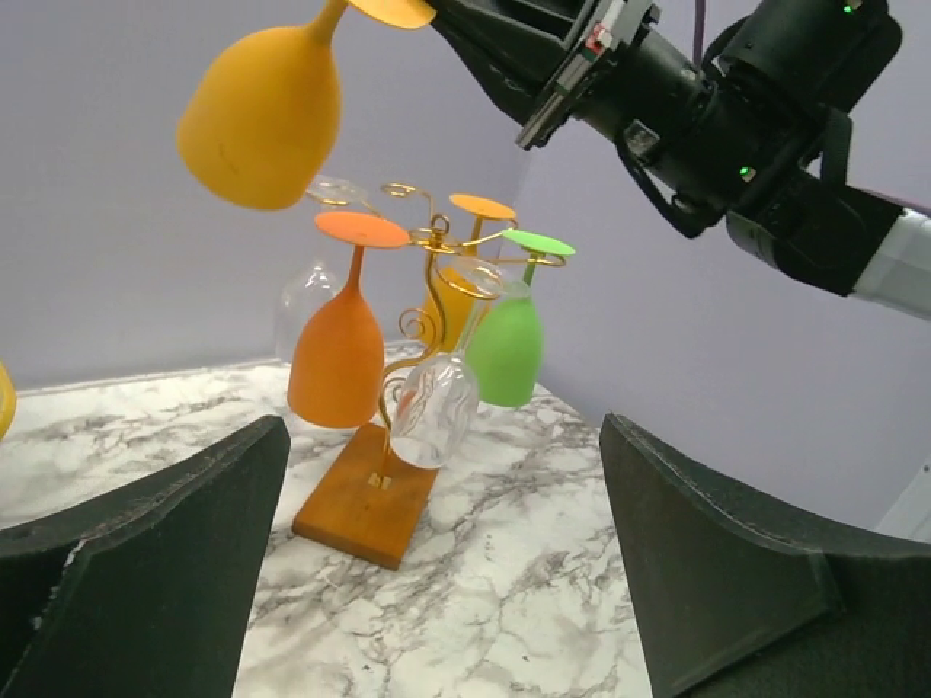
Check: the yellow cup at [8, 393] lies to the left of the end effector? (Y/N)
Y
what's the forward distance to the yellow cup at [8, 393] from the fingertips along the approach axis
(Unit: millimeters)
107 millimeters
